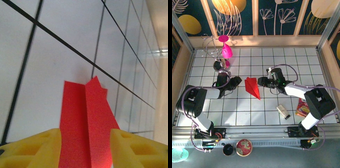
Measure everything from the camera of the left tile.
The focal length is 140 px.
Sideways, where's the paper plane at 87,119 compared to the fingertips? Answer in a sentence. That's 0.4 cm right.
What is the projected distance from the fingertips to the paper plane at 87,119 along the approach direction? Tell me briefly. Roughly 7.4 cm ahead of the tips.
